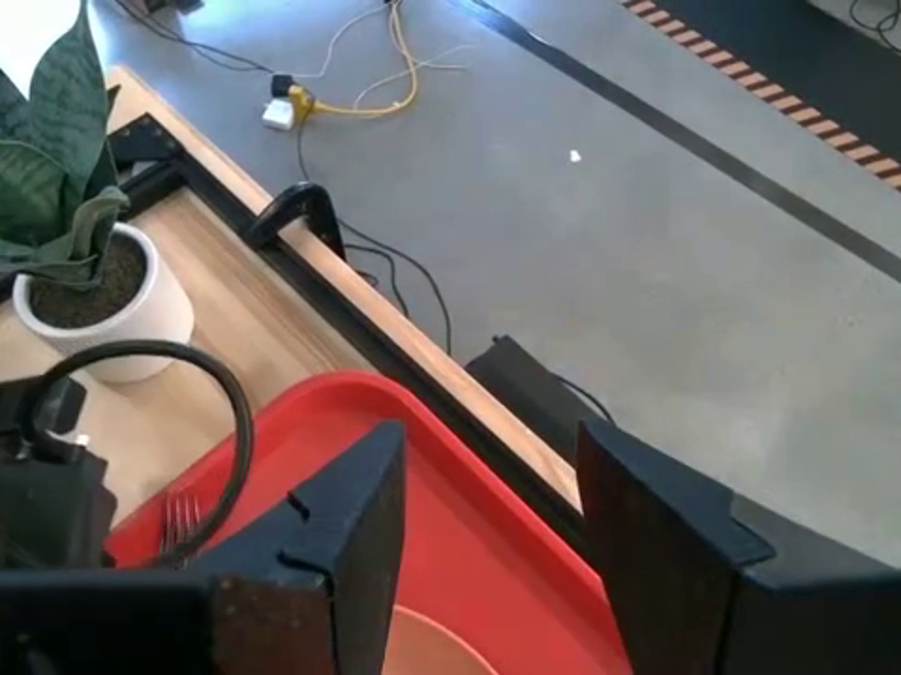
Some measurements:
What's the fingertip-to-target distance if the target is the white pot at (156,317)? Roughly 14.9 in
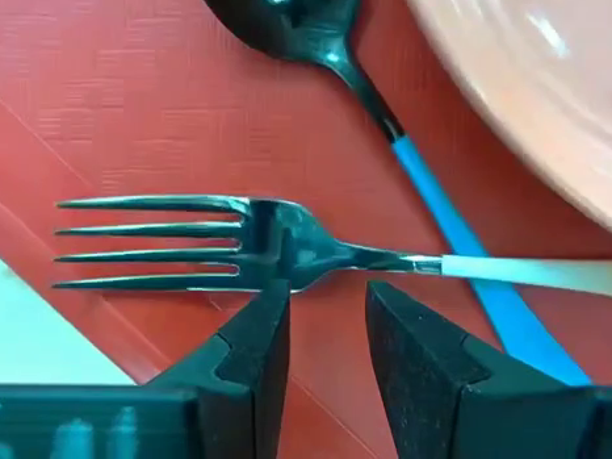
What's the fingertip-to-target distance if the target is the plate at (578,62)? Roughly 3.7 in
